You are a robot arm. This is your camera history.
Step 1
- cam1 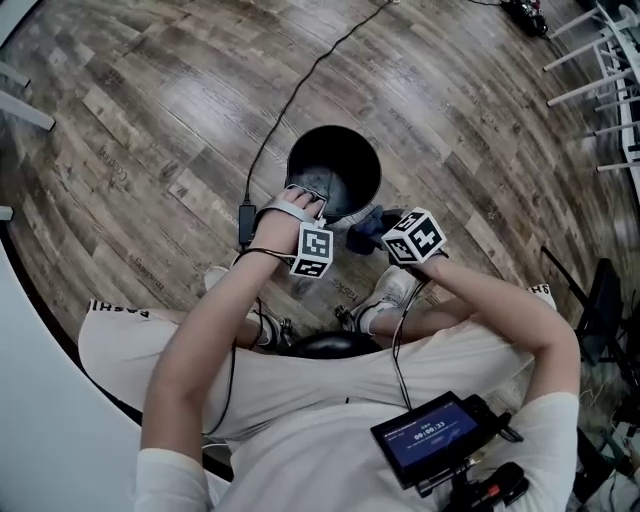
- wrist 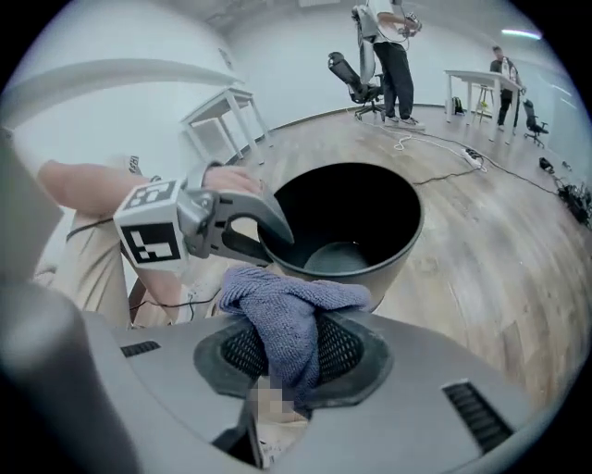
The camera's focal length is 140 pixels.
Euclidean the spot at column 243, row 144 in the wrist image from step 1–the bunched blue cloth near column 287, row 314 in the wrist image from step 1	2.828 meters
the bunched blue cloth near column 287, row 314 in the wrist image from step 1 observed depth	0.073 meters
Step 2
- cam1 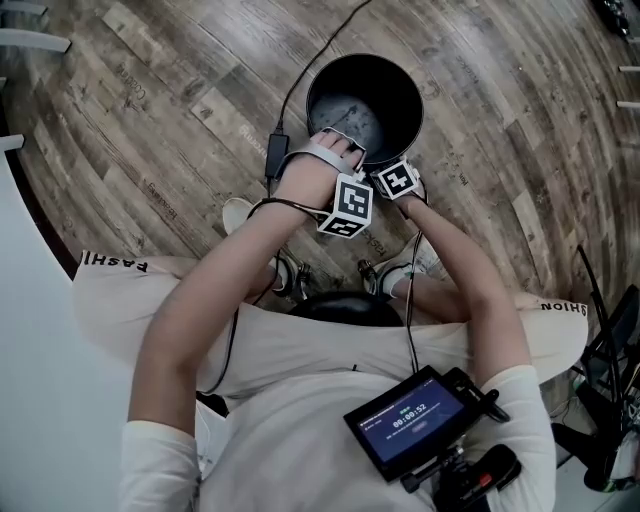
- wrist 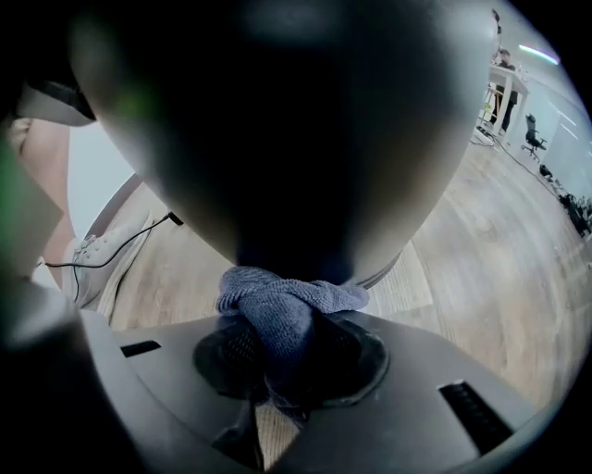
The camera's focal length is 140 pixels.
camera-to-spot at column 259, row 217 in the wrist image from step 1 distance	0.157 meters
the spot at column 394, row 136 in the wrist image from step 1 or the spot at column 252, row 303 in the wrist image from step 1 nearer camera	The spot at column 252, row 303 in the wrist image from step 1
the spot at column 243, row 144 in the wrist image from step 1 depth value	2.177 meters
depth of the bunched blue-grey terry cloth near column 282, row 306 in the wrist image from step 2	0.066 meters
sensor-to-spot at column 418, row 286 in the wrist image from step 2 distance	0.100 meters
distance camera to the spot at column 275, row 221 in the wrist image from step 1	0.166 meters
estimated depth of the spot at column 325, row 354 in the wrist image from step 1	0.074 meters
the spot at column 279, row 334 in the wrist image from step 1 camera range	0.070 meters
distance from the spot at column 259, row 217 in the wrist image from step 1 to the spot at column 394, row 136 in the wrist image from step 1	1.427 meters
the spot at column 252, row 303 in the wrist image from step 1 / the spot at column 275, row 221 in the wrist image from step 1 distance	0.107 meters
